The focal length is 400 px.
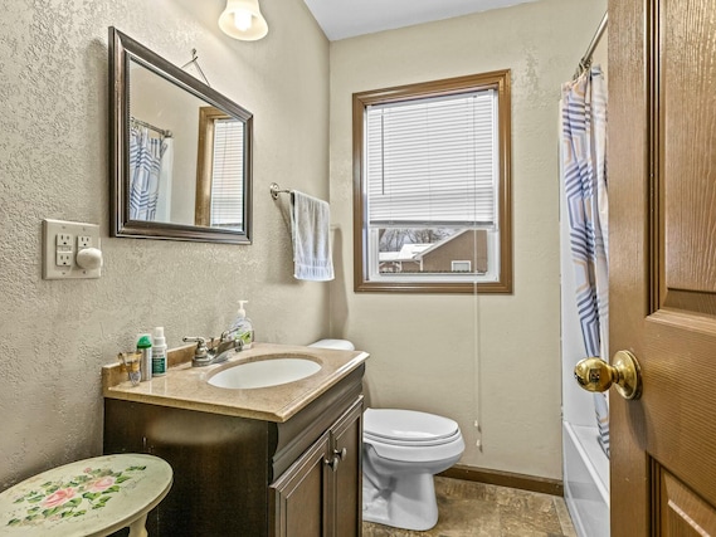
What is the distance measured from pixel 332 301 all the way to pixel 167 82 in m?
1.48

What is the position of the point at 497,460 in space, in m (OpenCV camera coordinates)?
(0.74, 1.02, 2.13)

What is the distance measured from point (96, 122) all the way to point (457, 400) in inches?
79.0

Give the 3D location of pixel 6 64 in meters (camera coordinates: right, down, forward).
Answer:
(-0.72, -0.42, 0.80)

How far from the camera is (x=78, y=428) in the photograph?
938 millimetres

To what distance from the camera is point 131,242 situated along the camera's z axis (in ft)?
3.54

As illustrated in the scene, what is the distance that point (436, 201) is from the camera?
229cm

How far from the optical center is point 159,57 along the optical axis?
3.78 ft

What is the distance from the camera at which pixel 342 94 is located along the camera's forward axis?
7.88 feet

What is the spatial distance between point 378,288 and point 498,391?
0.84 meters

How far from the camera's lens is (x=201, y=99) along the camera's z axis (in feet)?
4.37

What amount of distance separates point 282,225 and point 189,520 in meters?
1.22

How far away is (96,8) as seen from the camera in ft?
3.23

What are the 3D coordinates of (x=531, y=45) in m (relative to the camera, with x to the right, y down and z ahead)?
(0.90, -1.15, 2.09)

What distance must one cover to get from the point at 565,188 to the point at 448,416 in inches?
51.3

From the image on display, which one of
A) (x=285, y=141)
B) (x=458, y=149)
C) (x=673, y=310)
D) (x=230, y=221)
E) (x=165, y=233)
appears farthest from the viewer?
(x=458, y=149)

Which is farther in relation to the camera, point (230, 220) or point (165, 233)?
point (230, 220)

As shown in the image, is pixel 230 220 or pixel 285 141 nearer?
pixel 230 220

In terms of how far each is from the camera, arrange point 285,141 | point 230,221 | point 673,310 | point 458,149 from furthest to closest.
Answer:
1. point 458,149
2. point 285,141
3. point 230,221
4. point 673,310

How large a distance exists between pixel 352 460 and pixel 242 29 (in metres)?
1.51

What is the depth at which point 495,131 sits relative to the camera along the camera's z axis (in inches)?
86.2

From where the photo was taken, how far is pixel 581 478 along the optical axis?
5.53 ft
